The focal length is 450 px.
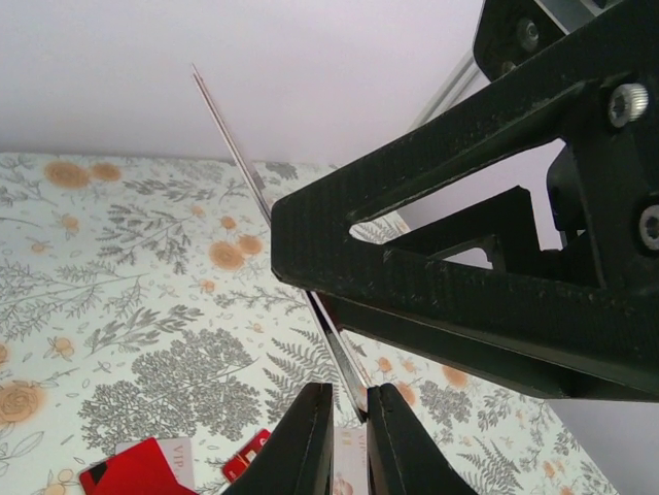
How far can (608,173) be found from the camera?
0.072 meters

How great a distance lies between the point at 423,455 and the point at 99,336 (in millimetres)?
371

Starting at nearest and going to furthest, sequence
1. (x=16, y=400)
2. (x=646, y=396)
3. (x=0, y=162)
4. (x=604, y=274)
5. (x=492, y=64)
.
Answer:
(x=604, y=274) < (x=646, y=396) < (x=492, y=64) < (x=16, y=400) < (x=0, y=162)

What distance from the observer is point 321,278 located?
0.266 ft

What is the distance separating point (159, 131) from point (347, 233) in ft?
1.670

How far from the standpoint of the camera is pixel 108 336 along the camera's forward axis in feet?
1.226

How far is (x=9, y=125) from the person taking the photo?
1.408ft

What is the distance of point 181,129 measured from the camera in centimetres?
54.1

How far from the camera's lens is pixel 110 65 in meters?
0.432

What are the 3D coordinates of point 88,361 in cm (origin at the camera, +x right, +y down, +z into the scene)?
(-18.9, 8.9, 35.2)

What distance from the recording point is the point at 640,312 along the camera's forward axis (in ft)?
0.197

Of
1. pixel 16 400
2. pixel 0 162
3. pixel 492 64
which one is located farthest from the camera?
pixel 0 162

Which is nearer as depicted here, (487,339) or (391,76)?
(487,339)

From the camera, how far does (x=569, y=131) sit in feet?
0.268

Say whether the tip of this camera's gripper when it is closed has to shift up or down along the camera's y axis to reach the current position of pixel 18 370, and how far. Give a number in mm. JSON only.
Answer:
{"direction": "down", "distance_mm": 54}

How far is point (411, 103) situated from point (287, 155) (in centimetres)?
23.2

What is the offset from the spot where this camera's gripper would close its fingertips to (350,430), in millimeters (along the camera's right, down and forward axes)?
(16, 145, 341)

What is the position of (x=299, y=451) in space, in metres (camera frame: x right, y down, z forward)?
(-0.004, 0.029, 0.063)

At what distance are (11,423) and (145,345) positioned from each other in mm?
106

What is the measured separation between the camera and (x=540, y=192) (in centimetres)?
68.7

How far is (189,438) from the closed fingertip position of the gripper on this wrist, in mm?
303

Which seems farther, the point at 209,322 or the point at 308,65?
the point at 308,65

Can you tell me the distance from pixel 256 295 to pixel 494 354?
14.90 inches

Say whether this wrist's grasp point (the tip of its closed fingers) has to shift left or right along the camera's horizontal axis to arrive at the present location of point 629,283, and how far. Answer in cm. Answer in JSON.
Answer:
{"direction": "right", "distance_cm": 4.2}

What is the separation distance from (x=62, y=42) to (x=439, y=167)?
43.7 centimetres

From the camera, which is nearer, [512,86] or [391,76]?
[512,86]

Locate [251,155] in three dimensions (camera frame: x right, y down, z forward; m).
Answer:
(-0.112, -0.133, 0.647)
